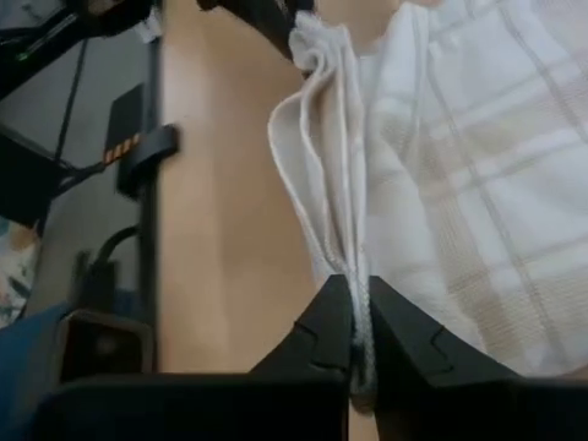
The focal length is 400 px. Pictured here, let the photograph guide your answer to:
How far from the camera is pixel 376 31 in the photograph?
232 millimetres

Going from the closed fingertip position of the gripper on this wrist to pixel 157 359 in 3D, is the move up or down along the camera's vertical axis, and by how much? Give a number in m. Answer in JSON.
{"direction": "down", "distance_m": 0.052}

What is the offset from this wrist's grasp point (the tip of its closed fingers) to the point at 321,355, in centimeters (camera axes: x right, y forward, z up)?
(-1.4, -4.5, -0.3)

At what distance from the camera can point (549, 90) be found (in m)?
0.14

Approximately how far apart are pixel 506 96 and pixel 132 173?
241 millimetres

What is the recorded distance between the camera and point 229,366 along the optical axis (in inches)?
7.24

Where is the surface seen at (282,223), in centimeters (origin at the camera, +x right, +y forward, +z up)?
(-0.6, 20.5, -0.2)

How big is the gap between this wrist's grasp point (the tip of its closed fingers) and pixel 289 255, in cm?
8.8

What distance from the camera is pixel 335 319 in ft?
0.25

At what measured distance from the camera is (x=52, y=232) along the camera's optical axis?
6.224 feet

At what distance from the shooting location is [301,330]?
73 millimetres

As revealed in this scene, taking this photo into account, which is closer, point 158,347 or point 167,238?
point 158,347

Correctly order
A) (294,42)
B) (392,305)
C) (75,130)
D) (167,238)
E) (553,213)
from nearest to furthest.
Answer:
(392,305) < (553,213) < (294,42) < (167,238) < (75,130)

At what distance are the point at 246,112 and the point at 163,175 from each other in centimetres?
7.2

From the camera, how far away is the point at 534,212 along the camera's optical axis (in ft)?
0.39

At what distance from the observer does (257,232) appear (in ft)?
0.69

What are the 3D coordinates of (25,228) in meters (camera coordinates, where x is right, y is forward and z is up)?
(-1.228, 1.894, -0.037)

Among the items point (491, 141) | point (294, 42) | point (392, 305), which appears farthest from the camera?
point (294, 42)

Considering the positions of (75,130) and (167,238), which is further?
(75,130)

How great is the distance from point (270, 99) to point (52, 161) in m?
2.11

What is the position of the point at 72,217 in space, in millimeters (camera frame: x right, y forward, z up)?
(-992, 1851, 13)

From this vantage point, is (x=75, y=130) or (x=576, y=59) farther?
(x=75, y=130)

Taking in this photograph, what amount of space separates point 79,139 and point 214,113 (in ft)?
7.06

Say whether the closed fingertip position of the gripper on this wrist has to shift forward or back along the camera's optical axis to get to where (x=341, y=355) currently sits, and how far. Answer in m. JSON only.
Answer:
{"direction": "back", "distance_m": 0.045}

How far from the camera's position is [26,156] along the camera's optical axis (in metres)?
1.94

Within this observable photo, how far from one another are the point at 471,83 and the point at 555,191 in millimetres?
61

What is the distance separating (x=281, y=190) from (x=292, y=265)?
0.04 metres
